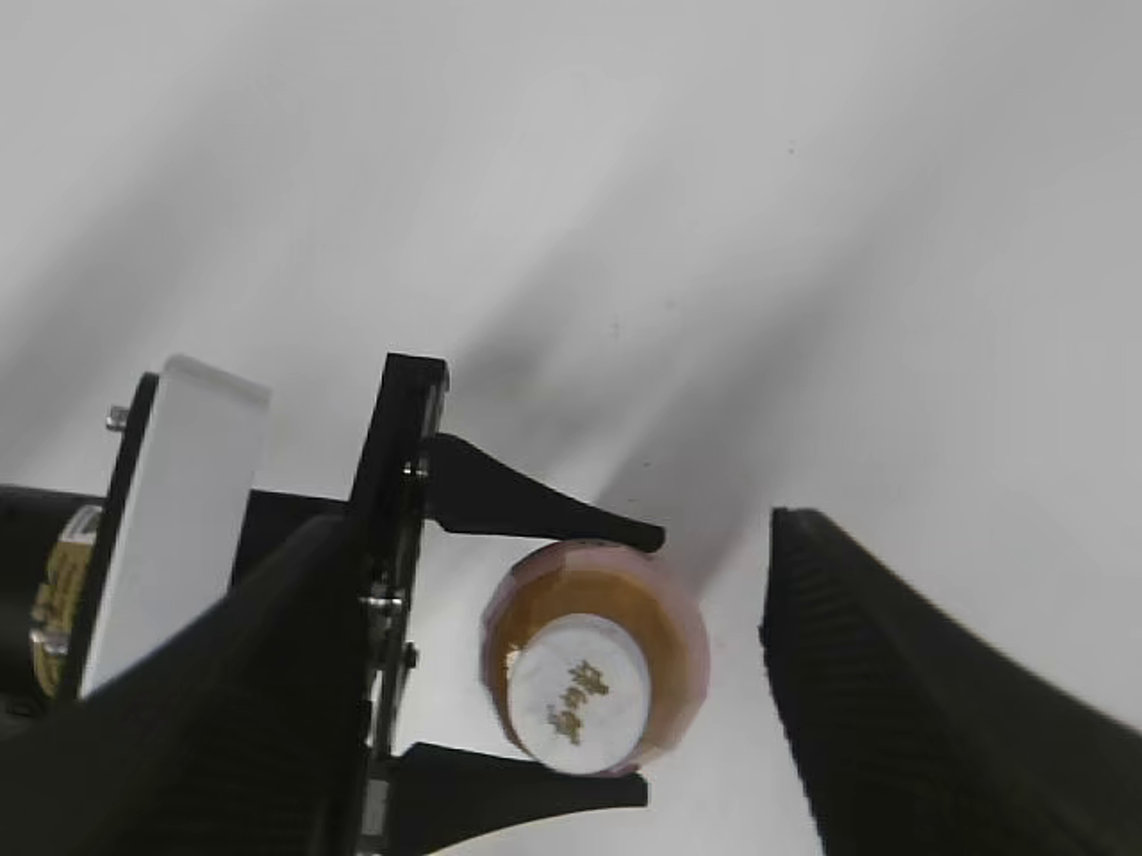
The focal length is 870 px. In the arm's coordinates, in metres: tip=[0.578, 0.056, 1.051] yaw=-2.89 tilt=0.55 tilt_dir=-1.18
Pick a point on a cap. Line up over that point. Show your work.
Cap: at (579, 689)
Going straight down, the gripper lands at: (596, 536)
Error right in the picture ≈ -0.002 m
Error up in the picture ≈ -0.028 m
Picture right, in the arm's axes = (cos(yaw), sin(yaw)) = (cos(-2.89), sin(-2.89)) = (-0.969, -0.249)
Picture up, in the arm's axes = (-sin(yaw), cos(yaw)) = (0.249, -0.969)
Move = error right × picture right + error up × picture up = -0.002 × (-0.969, -0.249) + (-0.028) × (0.249, -0.969) = (-0.005, 0.028) m
Target = tip + move = (0.578, 0.056) + (-0.005, 0.028) = (0.573, 0.084) m
Length of the move = √((-0.005)² + 0.028²) = 0.028 m
Lined up before the move (within 0.02 m)? 0.028 ≥ 0.02, so no
